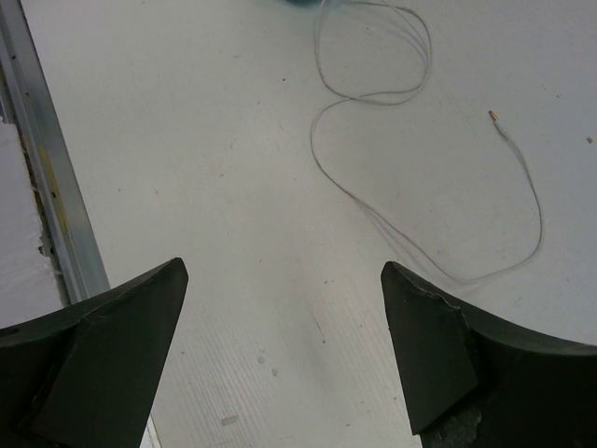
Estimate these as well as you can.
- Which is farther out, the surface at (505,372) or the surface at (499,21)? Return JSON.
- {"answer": "surface at (499,21)"}
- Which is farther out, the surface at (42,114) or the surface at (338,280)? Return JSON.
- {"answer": "surface at (42,114)"}
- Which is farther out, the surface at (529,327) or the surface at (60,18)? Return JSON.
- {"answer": "surface at (60,18)"}
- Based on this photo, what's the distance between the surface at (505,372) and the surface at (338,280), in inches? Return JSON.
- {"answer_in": 10.4}
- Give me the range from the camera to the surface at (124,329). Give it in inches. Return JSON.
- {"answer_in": 3.8}
